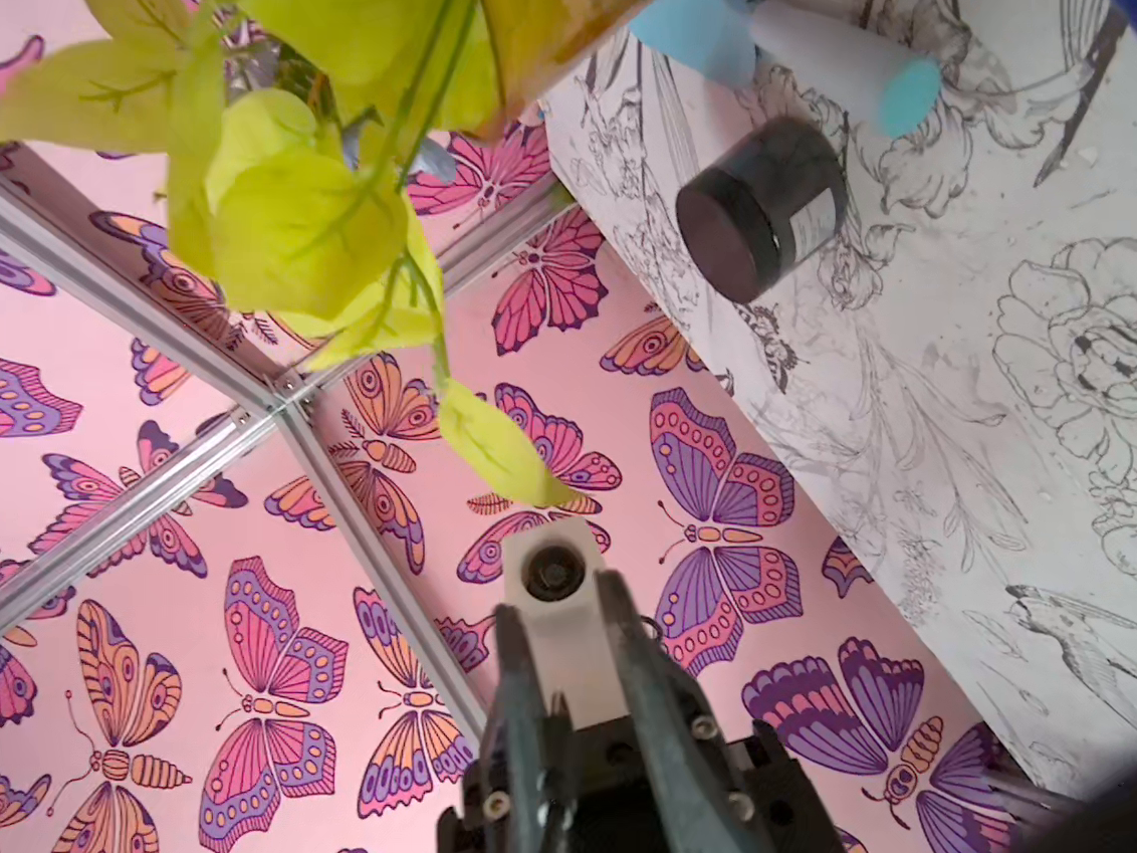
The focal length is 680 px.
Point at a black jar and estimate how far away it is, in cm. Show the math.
Pixel: (763, 204)
Edges: (724, 154), (804, 258)
Size in pixels = sqrt((804 - 724)^2 + (258 - 154)^2) = 131 px
Actual size: about 6.4 cm
Distance from the camera = focal length * actual size / size in pixels = 680 * 6.4 / 131 = 33.2 cm
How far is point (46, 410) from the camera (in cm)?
62.1
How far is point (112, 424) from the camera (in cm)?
68.4
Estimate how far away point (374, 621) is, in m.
0.76
